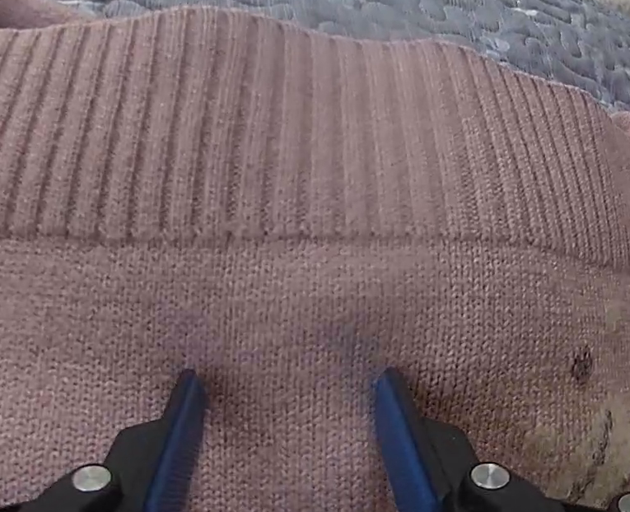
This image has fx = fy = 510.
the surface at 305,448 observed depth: 12 centimeters
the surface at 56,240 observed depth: 12 centimeters
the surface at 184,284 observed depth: 12 centimeters
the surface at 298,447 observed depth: 12 centimeters
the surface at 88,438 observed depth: 11 centimeters
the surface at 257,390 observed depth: 12 centimeters
